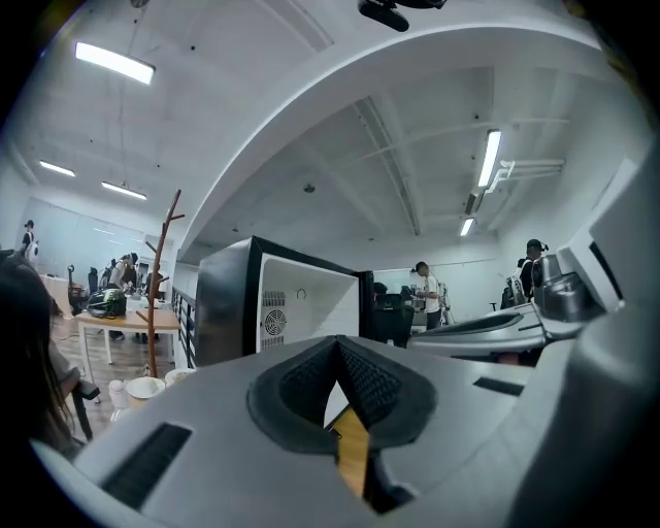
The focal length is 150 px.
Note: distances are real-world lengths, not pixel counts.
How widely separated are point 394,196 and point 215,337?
373.5 centimetres

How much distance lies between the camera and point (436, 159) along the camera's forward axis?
6.980ft

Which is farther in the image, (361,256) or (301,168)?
(361,256)

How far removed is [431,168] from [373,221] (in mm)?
2029

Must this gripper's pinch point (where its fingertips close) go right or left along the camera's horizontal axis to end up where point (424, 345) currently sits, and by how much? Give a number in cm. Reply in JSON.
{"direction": "right", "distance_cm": 5.8}

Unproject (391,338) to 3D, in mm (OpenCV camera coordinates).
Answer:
(627, 807, 1478)

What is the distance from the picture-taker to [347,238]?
5251 mm

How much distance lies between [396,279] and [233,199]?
5229 millimetres

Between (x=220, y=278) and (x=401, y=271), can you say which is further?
(x=401, y=271)

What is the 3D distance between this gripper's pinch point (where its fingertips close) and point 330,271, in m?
0.278

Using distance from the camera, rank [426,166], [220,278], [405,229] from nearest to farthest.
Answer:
[220,278], [426,166], [405,229]

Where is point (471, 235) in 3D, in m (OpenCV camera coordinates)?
(4.761, -0.900, 4.198)

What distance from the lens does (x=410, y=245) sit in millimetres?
4976

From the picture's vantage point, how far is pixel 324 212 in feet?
12.540

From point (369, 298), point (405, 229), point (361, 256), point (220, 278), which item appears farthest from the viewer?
point (361, 256)

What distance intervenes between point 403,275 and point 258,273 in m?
5.352

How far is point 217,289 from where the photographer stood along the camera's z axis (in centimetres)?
26.2

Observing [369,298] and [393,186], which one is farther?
[393,186]

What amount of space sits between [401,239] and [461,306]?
2.983m

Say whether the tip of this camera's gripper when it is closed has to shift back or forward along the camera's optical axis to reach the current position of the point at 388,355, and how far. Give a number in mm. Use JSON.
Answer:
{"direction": "back", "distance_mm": 40}

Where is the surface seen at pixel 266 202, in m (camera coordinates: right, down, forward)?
(-1.498, -1.374, 3.310)

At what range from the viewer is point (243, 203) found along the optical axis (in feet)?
10.675

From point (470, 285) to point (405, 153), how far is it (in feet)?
14.895

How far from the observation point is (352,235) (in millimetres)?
5093

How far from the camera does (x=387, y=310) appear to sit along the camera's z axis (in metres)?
1.512

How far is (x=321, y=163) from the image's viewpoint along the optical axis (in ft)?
7.786

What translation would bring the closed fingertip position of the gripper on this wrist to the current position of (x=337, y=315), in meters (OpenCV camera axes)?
(0.014, 0.133, 0.420)
